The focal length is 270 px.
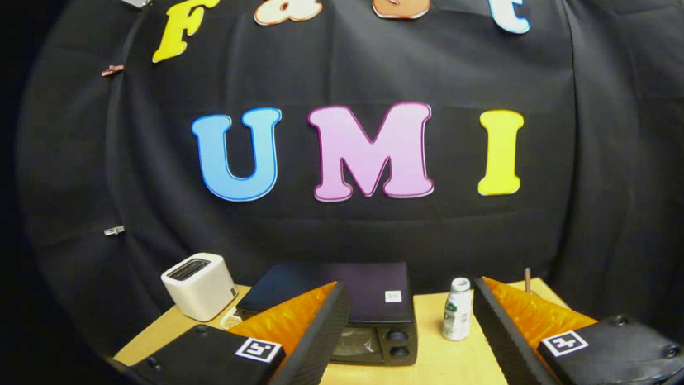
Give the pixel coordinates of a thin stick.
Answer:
(527, 279)

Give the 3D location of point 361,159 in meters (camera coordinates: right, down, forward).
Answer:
(0.058, -0.118, 0.830)

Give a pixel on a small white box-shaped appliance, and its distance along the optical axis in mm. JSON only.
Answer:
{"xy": [199, 285], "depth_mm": 632}

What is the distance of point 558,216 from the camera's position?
30.79 inches

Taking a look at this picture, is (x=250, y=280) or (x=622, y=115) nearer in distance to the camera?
(x=622, y=115)

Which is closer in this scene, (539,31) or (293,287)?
(293,287)

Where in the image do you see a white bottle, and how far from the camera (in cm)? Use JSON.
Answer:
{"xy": [457, 309], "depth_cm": 48.4}

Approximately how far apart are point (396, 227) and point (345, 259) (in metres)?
0.217

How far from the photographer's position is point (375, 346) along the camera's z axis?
43.6cm

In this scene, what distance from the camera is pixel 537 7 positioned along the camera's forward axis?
24.81 inches

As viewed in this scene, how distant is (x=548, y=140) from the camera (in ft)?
2.423

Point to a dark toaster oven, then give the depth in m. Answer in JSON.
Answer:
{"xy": [371, 312], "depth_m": 0.429}

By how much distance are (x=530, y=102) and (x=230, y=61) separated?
111.2 cm

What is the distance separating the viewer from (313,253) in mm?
910

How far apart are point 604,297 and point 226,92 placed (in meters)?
1.622

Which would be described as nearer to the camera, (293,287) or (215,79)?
(293,287)

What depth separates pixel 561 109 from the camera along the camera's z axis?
708mm

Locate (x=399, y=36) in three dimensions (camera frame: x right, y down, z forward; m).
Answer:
(0.160, -0.593, 0.747)

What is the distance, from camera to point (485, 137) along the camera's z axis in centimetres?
77.2

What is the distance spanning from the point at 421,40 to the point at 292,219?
0.810 metres

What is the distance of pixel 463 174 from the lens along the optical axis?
0.802 meters
